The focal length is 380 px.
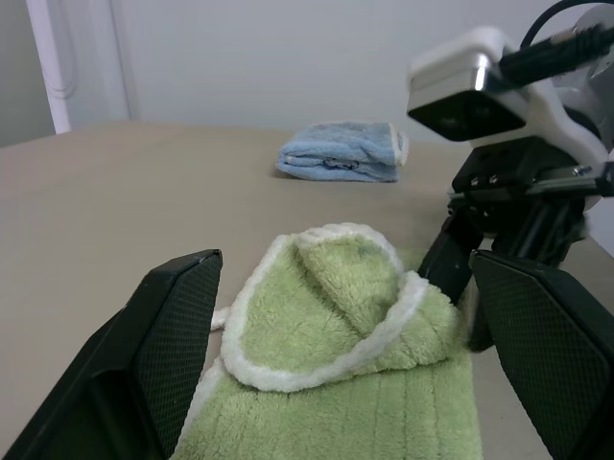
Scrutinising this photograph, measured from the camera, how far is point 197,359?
3.26 inches

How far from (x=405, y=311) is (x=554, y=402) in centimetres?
10.1

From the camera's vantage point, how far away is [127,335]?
63 mm

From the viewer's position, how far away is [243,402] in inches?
6.28

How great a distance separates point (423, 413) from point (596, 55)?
148 millimetres

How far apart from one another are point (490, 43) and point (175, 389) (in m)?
0.161

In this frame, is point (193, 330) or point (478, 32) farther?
point (478, 32)

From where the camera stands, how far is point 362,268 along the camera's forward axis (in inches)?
8.18

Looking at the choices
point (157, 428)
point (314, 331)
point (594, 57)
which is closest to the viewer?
point (157, 428)

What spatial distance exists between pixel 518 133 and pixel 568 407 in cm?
15.2

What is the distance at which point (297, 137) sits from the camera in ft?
1.539

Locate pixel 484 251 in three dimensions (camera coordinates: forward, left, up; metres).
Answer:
(0.102, -0.048, -0.006)

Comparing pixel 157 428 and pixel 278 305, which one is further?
pixel 278 305

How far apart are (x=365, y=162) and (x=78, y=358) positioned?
41.7 centimetres

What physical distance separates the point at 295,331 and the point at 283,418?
4.6 cm

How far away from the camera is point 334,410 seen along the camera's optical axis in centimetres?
15.6

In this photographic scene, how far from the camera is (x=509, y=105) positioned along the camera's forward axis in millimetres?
160

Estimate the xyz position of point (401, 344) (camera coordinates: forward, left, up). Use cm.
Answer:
(16.5, -4.1, -5.1)

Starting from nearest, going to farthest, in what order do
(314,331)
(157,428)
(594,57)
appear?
1. (157,428)
2. (594,57)
3. (314,331)

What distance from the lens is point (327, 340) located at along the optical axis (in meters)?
0.185

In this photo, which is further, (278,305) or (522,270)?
(278,305)

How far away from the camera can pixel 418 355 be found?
0.164m

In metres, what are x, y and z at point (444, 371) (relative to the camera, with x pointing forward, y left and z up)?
(0.167, -0.061, -0.064)
